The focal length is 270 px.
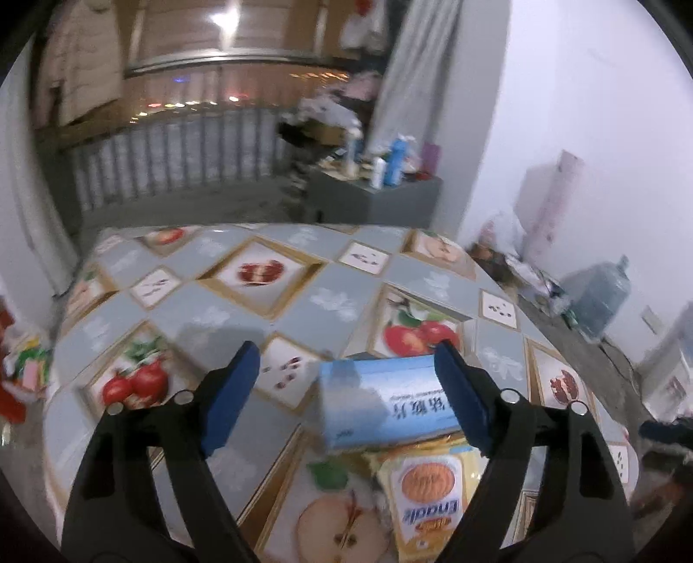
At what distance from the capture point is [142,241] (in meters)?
0.347

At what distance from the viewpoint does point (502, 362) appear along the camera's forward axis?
0.256 m

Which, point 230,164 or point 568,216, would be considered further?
point 230,164

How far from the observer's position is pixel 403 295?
0.329 m

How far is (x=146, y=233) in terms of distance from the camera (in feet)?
1.203

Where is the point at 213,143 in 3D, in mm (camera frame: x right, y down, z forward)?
(-1044, -1025, 1692)

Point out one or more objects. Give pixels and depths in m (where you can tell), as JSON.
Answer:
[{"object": "blue-and-white box", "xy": [381, 403], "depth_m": 0.179}, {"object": "yellow snack packet", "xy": [427, 498]}, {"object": "grey cabinet", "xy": [377, 199], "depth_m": 0.884}, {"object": "bench", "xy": [225, 321], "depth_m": 0.257}]

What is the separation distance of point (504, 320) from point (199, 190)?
208.8cm

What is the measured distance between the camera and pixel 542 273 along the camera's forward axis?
1.247 m

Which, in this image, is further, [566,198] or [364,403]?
[566,198]

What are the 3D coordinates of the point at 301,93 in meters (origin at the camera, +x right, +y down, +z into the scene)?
(-0.374, -1.464, 1.751)

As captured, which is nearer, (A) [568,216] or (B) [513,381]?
(B) [513,381]

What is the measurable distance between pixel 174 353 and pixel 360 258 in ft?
0.891

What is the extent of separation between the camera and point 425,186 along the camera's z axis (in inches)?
42.79

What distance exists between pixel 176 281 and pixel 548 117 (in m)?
1.922

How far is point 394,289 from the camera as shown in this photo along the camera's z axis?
0.335m

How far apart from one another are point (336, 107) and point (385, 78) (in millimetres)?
315

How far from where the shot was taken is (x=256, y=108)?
5.536 ft
